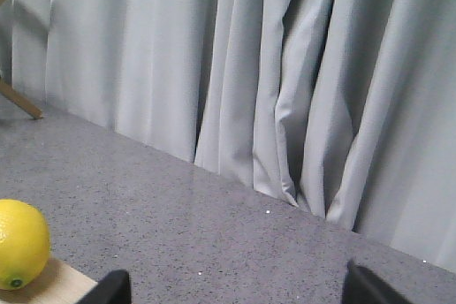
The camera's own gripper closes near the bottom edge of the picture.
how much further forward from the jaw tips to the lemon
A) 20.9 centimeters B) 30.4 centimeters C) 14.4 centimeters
A

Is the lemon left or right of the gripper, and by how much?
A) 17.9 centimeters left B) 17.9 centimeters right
A

